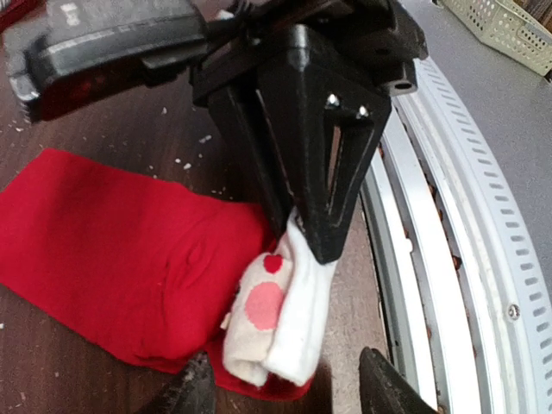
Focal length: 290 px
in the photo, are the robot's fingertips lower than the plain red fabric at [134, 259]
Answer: yes
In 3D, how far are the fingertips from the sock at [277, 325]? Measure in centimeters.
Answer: 2.3
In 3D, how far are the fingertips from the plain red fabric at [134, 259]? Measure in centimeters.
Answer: 7.9
